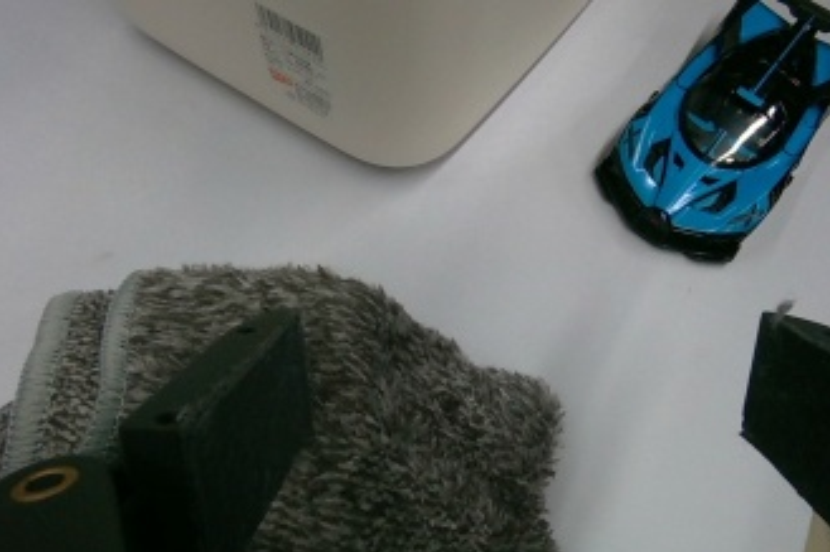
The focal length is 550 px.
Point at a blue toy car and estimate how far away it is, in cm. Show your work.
Location: (692, 172)
Edges: (674, 78), (796, 164)
Span in pixels = √((796 - 674)² + (164 - 78)²) = 149 px
Real span ≈ 6.2 cm
Depth = focal length · real span / span in pixels = 550 · 6.2 / 149 = 22.9 cm
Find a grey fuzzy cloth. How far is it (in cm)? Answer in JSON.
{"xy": [407, 517], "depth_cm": 11.5}
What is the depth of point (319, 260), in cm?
20.3
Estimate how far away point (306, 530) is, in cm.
11.1
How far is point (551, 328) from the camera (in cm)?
20.2
